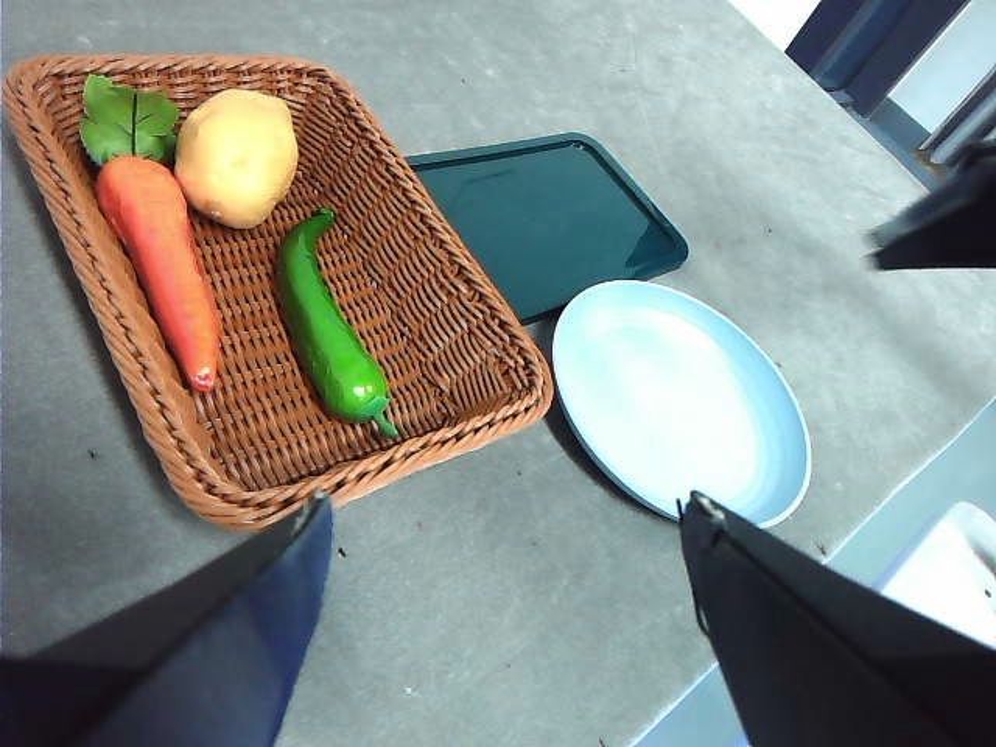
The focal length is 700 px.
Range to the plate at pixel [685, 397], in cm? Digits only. 50.8
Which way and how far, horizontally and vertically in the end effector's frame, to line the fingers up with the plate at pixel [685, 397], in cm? right by 12.6, down by 12.2
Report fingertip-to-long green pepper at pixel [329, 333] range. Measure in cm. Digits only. 25.6
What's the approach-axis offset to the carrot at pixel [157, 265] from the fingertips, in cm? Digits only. 23.4
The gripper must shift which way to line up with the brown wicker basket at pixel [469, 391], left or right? left
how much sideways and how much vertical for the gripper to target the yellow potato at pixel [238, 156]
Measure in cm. left by 14.6, up by 4.8
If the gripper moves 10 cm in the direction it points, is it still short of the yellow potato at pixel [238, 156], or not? yep
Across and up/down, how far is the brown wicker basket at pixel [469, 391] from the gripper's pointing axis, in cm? left by 2.3, down by 7.8
